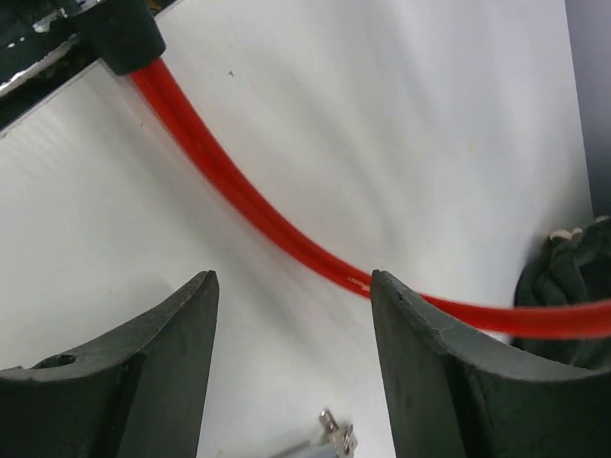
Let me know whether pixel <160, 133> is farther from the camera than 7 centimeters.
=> Yes.
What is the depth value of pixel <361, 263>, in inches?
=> 10.1 inches.
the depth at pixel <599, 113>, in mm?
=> 588 millimeters.
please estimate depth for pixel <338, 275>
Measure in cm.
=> 21.2 centimeters.
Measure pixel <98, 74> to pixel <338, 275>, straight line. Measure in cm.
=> 13.2 centimeters.
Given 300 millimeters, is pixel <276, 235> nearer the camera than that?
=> Yes.
